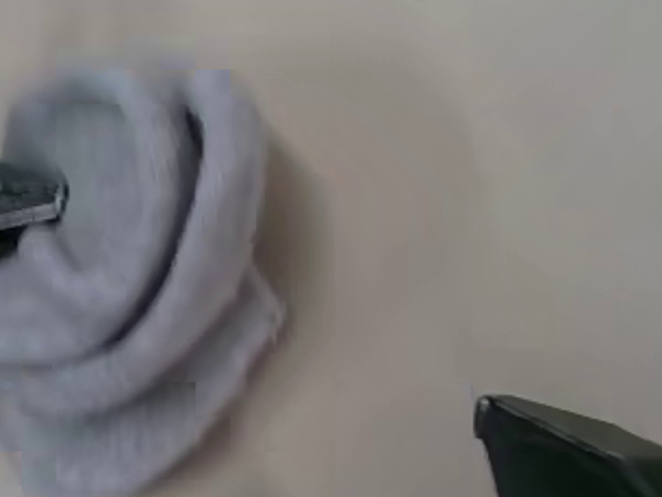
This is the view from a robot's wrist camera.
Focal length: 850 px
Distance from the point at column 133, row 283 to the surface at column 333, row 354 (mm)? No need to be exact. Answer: 42
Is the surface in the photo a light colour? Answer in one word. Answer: Yes
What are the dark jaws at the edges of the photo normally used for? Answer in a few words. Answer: Gripping and holding objects
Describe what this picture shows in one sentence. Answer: A crumpled piece of grey fabric lies on a plain beige surface, with dark gripper jaws visible at the left edge and in the lower right corner.
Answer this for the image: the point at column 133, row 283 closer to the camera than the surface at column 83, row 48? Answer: yes
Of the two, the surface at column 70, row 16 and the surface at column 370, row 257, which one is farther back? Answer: surface at column 70, row 16
